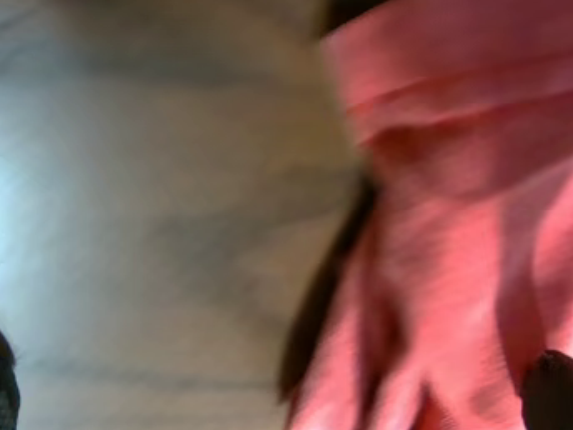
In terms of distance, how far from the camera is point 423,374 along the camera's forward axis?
0.109m

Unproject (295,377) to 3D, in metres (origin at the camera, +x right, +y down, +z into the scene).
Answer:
(0.002, 0.046, 0.157)

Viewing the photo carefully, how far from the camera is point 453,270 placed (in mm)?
91

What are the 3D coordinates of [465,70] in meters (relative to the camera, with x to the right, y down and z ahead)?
(0.025, -0.021, 0.077)

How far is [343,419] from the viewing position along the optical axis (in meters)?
0.138

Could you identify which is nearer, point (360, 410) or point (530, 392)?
point (530, 392)

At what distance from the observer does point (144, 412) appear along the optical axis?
0.129 metres

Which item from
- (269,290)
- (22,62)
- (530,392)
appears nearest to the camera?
(22,62)

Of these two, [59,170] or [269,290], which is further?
[269,290]

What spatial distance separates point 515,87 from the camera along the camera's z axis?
0.078 meters

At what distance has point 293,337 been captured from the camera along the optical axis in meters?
0.142

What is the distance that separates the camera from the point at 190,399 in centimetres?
13.6

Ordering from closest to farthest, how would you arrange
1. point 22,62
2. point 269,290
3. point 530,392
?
1. point 22,62
2. point 530,392
3. point 269,290

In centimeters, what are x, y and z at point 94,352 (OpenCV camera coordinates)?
(-3.8, 2.7, 10.7)

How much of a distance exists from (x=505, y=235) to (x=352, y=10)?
4.4 centimetres

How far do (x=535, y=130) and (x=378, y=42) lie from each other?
0.086 ft

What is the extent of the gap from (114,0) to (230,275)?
6.2 centimetres

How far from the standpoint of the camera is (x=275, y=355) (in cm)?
14.4

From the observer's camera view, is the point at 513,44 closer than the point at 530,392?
Yes

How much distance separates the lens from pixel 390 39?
0.078 m

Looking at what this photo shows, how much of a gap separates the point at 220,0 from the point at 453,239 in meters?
0.051

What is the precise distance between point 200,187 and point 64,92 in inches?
1.18

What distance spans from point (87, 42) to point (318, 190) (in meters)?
0.056
